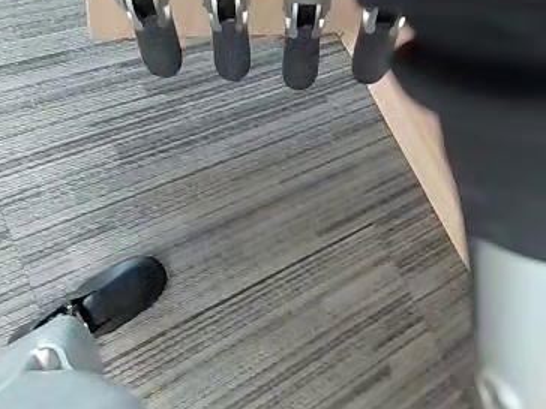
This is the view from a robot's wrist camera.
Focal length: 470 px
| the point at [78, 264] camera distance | 53 centimetres |
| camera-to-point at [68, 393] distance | 17 centimetres |
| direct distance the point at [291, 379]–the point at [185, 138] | 32 centimetres |
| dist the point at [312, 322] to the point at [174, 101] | 33 centimetres |
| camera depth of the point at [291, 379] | 57 centimetres |
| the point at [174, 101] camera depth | 61 centimetres |
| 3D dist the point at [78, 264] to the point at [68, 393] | 39 centimetres |
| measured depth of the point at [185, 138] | 60 centimetres |
